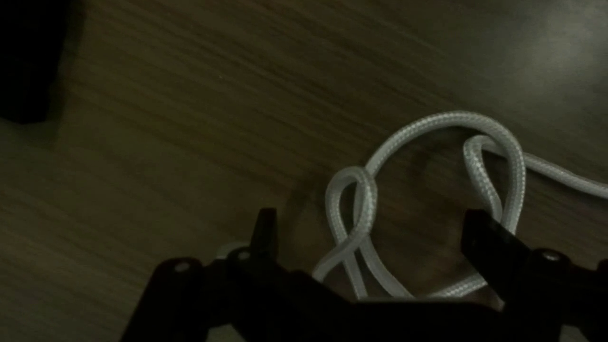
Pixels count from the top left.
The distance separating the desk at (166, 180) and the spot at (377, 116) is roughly four inches.
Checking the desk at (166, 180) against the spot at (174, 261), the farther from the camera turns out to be the desk at (166, 180).
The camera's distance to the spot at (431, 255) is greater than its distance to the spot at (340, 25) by one inch.
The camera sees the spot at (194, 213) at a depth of seven inches.
